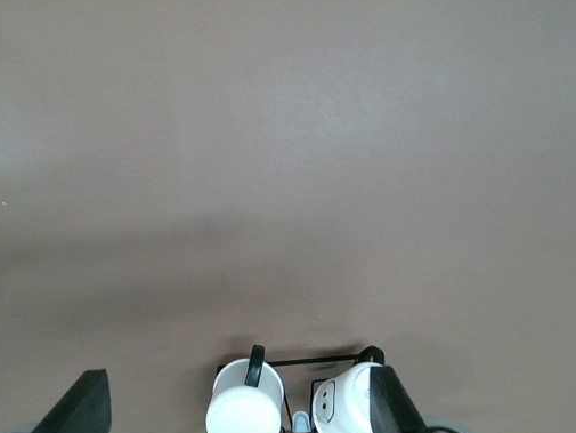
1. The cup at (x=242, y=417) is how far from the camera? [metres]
0.507
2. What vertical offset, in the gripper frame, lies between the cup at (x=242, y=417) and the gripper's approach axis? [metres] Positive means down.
0.213
